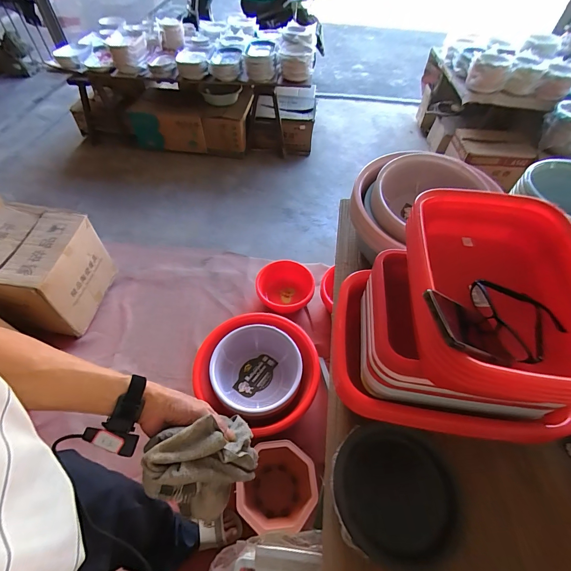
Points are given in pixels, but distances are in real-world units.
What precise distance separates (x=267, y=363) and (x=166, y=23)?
7.173 ft

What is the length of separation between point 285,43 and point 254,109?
0.447 meters

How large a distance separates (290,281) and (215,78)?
1449 mm

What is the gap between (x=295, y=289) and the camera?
1.635m

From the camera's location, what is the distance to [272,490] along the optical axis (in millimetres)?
1106

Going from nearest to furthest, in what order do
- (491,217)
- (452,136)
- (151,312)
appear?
(491,217) → (151,312) → (452,136)

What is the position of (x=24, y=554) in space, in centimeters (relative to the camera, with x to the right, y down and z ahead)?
(-21.0, 21.8, 25.1)

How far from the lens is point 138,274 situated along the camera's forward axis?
1.705 m

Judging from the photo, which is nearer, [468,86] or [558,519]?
[558,519]

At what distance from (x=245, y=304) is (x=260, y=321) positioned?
306mm

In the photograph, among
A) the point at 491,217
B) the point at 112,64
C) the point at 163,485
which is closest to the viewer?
the point at 163,485

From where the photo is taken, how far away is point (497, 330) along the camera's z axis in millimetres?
442

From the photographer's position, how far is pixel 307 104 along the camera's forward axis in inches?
97.35

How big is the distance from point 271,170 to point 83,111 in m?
1.398

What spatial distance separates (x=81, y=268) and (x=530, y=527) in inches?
65.22

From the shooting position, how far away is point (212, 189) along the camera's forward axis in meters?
2.112

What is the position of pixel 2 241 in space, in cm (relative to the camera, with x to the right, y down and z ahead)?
(-116.6, -18.2, 127.9)

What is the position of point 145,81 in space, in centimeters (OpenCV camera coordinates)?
(-93.5, -136.6, 207.8)

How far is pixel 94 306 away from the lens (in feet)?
4.917

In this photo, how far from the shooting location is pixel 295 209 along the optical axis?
2144 millimetres

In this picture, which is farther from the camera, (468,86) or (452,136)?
(452,136)

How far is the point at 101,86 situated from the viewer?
217.3 cm
